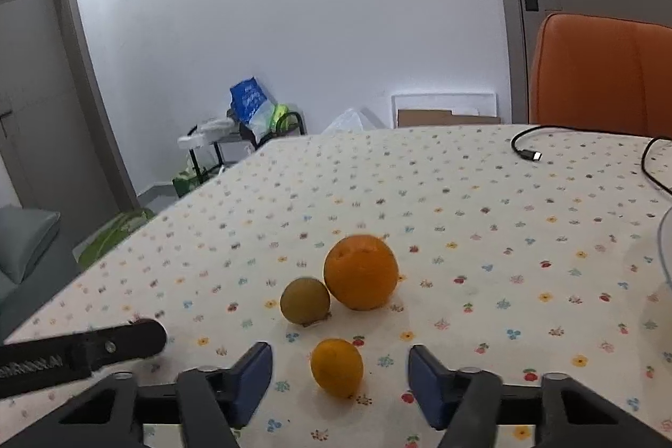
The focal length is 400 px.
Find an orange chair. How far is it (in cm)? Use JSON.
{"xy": [637, 75], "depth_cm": 46.0}
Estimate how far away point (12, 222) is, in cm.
123.7
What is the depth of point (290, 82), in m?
1.770
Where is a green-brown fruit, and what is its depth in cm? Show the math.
Position in the image: (305, 300)
Opposite edges: (280, 310), (329, 292)
Size in pixels = √((329 − 280)² + (310 − 292)²) = 52 px
True size ≈ 2.9 cm
Distance = focal length × true size / size in pixels = 400 × 2.9 / 52 = 22.3 cm
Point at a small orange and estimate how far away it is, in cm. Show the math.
Position in the image: (337, 366)
Opposite edges: (337, 338), (337, 399)
Size in pixels = 399 − 338 = 61 px
True size ≈ 2.7 cm
Distance = focal length × true size / size in pixels = 400 × 2.7 / 61 = 17.7 cm
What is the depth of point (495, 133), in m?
0.431
